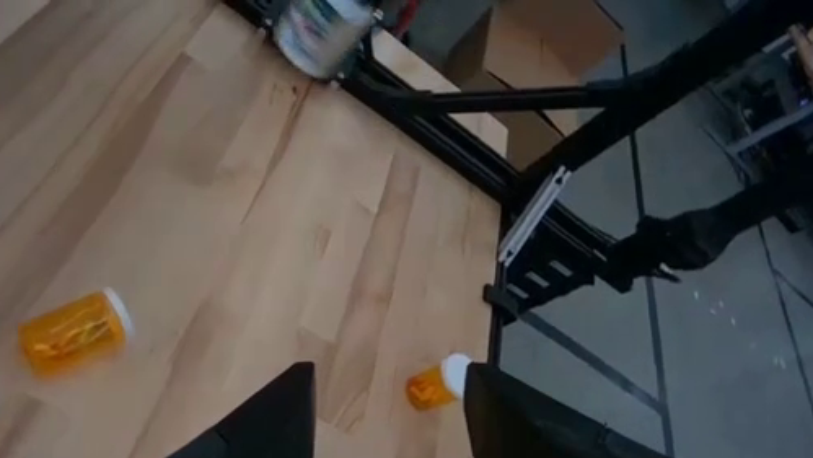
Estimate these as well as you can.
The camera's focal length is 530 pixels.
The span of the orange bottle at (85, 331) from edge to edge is 0.044 metres.
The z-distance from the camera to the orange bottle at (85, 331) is 0.377 metres.
